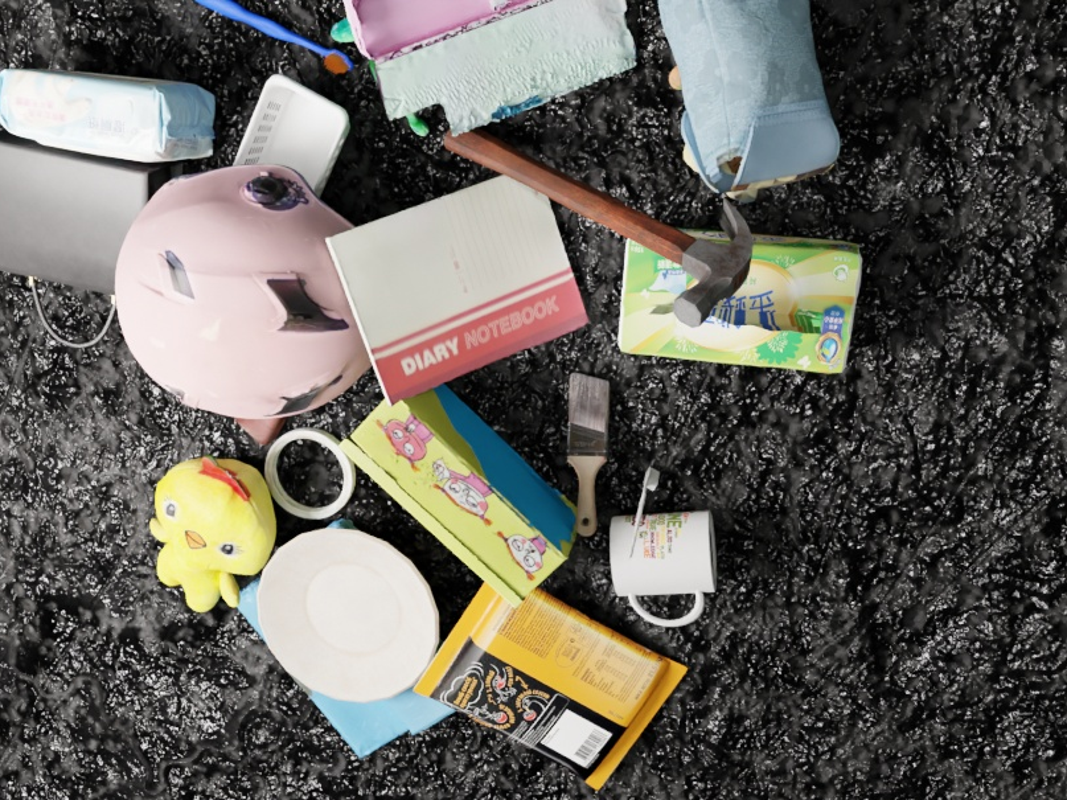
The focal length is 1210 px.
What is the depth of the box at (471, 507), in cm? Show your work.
Edge pixels: (379, 402), (558, 568)
Real size across the view ≈ 22.6 cm
Apparent size = √((558 - 379)² + (568 - 402)²) = 244 px
Distance = focal length × real size / apparent size = 1210 × 22.6 / 244 = 112.1 cm
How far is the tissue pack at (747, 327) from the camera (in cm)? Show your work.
Edge pixels: (621, 288), (855, 309)
Real size across the view ≈ 19.5 cm
Apparent size = √((855 - 621)² + (309 - 288)²) = 235 px
Distance = focal length × real size / apparent size = 1210 × 19.5 / 235 = 100.4 cm
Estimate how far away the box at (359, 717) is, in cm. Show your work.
Edge pixels: (241, 590), (436, 724)
Real size across the view ≈ 24.6 cm
Apparent size = √((436 - 241)² + (724 - 590)²) = 237 px
Distance = focal length × real size / apparent size = 1210 × 24.6 / 237 = 125.6 cm
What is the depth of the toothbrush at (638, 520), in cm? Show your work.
Edge pixels: (658, 470), (633, 544)
Real size across the view ≈ 6.8 cm
Apparent size = √((658 - 633)² + (544 - 470)²) = 78 px
Distance = focal length × real size / apparent size = 1210 × 6.8 / 78 = 105.5 cm
